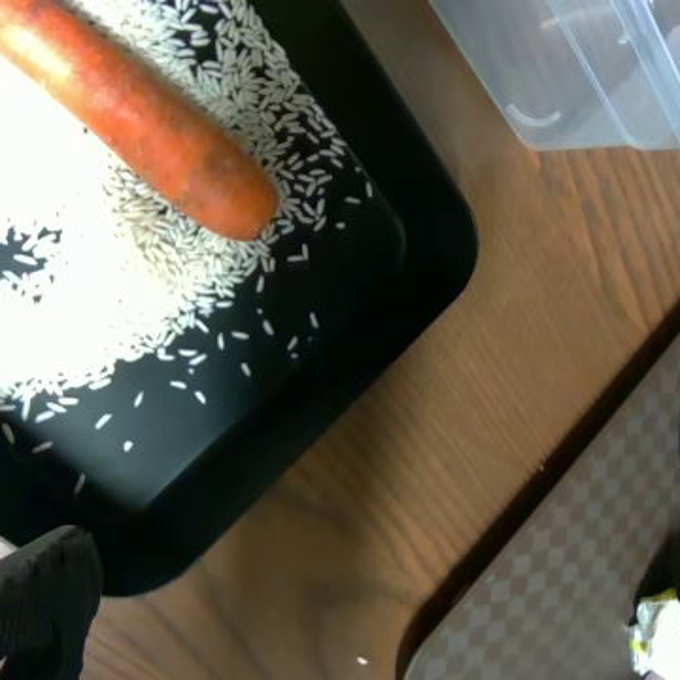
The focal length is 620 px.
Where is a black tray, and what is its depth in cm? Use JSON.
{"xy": [161, 499], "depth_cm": 23.2}
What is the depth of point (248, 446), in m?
0.233
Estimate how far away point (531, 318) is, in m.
0.309
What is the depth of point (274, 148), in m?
0.231
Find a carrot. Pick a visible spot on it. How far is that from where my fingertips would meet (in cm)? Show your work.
Where the fingertips would meet: at (383, 558), depth ~ 9.5 cm
Carrot: at (178, 150), depth ~ 19.0 cm
Forward = object depth - fingertip depth = 19.0 - 9.5 = 9.5 cm
Right of the fingertips ~ -6.5 cm
Down from the fingertips ~ -9.3 cm
Distance = sqrt(forward**2 + right**2 + down**2) = sqrt(9.5**2 + (-6.5)**2 + (-9.3)**2) = 14.8 cm
